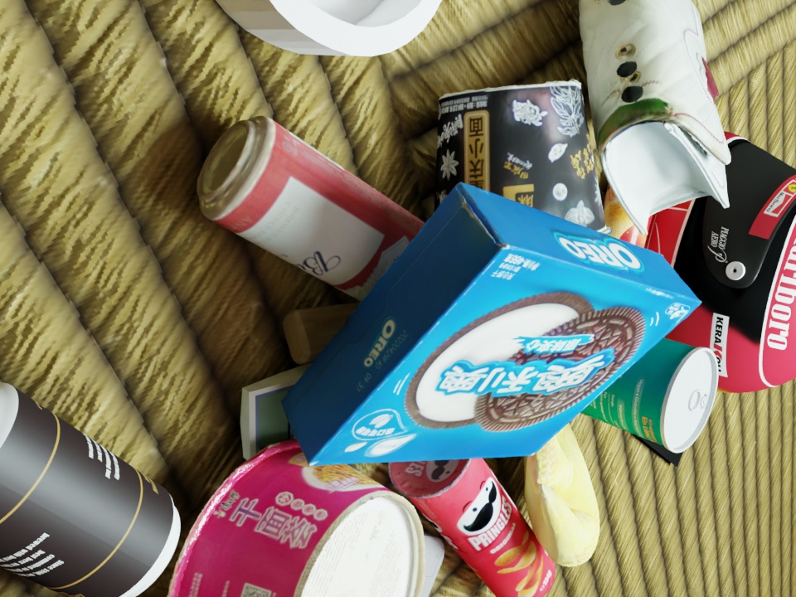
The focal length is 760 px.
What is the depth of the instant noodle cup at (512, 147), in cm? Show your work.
Edges: (435, 162), (596, 162)
Physical size ≈ 11.9 cm
Size in the image = 596 - 435 = 161 px
Distance from the camera = focal length · physical size / size in the image = 760 · 11.9 / 161 = 56.2 cm
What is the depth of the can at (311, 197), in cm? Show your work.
Edges: (210, 149), (387, 269)
Physical size ≈ 13.3 cm
Size in the image = √((387 - 210)² + (269 - 149)²) = 214 px
Distance from the camera = focal length · physical size / size in the image = 760 · 13.3 / 214 = 47.2 cm
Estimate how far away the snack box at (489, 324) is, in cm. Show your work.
Edges: (314, 464), (574, 223)
Physical size ≈ 24.2 cm
Size in the image = √((574 - 314)² + (464 - 223)²) = 355 px
Distance from the camera = focal length · physical size / size in the image = 760 · 24.2 / 355 = 51.8 cm
